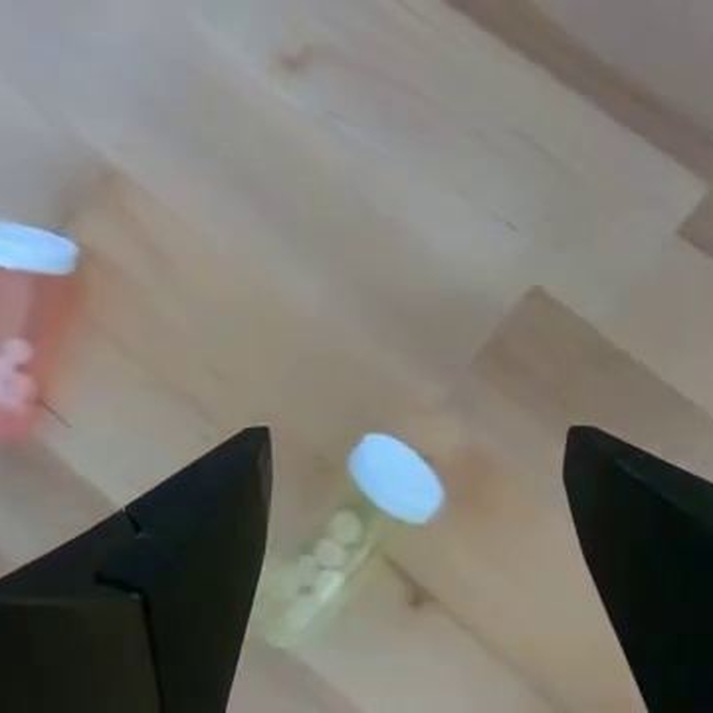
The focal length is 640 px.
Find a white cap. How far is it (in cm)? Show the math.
Pixel: (397, 478)
Endpoints: (356, 445), (436, 512)
Size in the image = √((436 - 356)² + (512 - 445)²) = 104 px
Real size ≈ 2.7 cm
Depth = focal length × real size / size in the image = 640 × 2.7 / 104 = 16.6 cm
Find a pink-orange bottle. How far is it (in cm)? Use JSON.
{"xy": [26, 270], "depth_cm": 18.0}
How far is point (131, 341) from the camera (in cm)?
19.6
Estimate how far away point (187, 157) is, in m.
0.184
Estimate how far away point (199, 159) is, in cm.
18.3
